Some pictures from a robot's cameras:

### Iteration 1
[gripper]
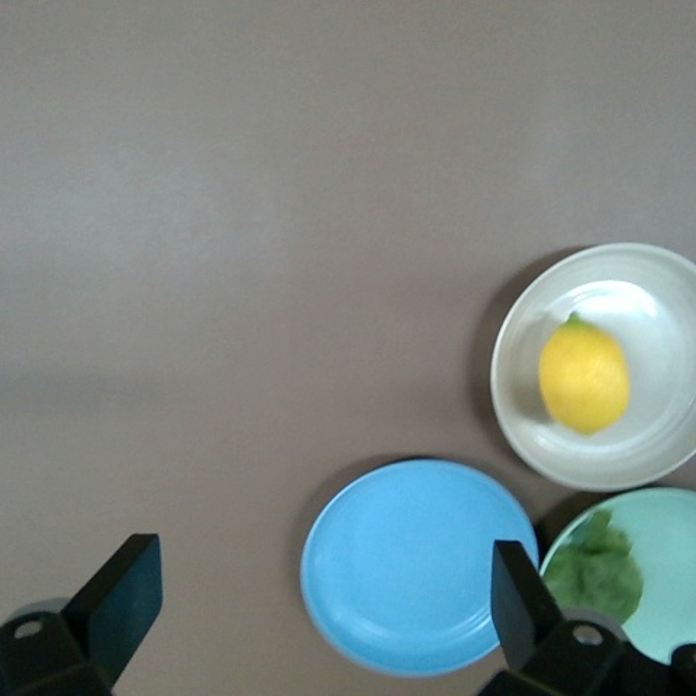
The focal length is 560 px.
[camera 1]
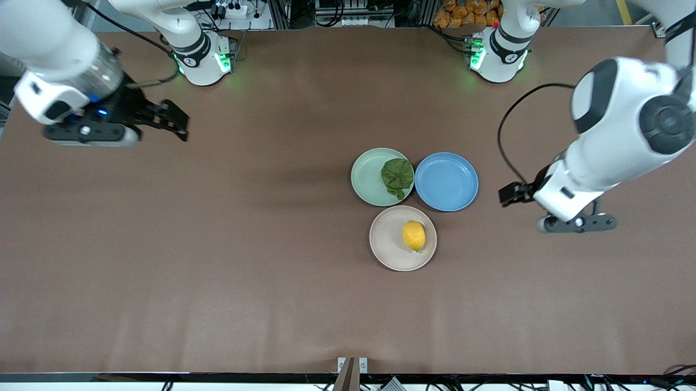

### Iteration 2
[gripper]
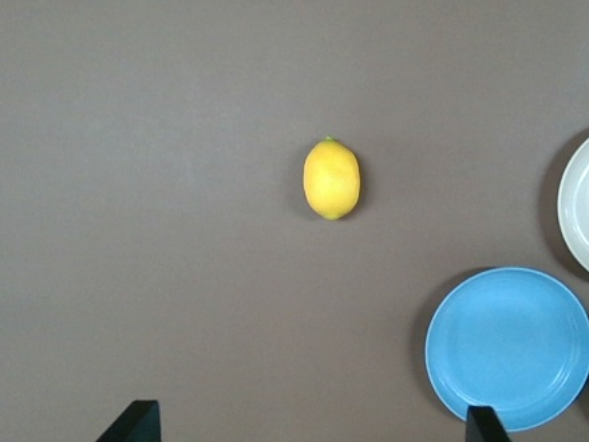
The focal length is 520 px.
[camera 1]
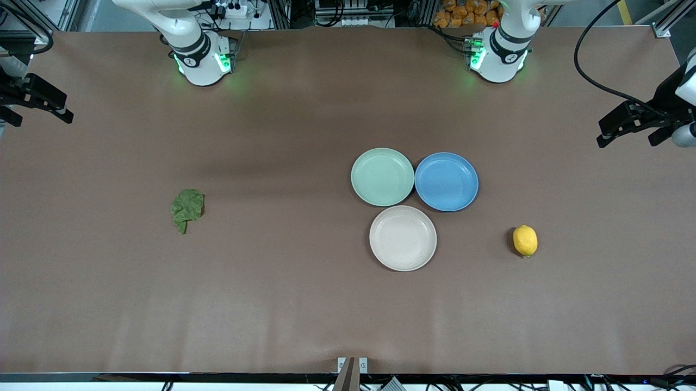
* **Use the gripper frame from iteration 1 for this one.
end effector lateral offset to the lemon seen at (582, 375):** right by 17.0 centimeters
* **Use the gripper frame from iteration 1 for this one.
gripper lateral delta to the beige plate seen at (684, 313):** right by 26.6 centimeters
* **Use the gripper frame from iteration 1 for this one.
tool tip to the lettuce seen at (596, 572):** 39.9 centimeters
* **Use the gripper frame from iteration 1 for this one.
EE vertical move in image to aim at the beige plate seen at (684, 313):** up
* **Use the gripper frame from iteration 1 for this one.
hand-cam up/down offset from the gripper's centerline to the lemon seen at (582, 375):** up by 2.4 centimeters
